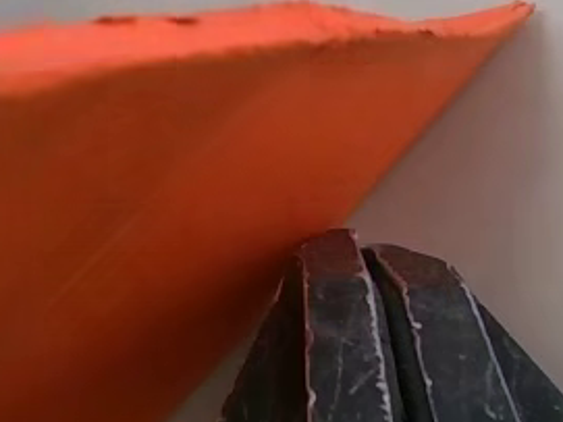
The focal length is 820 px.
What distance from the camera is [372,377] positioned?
6.7cm

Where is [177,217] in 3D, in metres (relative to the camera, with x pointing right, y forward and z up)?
(-0.010, 0.081, -0.001)

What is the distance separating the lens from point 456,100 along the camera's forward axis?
116 mm

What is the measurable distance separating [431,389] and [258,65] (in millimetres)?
32

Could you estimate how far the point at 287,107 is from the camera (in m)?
0.081

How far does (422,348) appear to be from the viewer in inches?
2.73

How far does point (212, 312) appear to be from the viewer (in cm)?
9.7

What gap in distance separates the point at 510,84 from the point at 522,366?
0.057 m

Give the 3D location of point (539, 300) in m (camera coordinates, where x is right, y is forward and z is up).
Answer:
(0.032, 0.099, -0.011)

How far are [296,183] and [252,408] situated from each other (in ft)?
0.102

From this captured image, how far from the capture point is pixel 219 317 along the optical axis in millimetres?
98

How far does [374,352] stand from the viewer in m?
0.069

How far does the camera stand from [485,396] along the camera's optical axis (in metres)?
0.065

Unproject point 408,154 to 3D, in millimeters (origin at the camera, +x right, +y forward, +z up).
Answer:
(18, 114, 8)

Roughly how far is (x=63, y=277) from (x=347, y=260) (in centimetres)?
2.8

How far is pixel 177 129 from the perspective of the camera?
0.072m

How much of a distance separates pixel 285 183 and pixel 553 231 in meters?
0.037
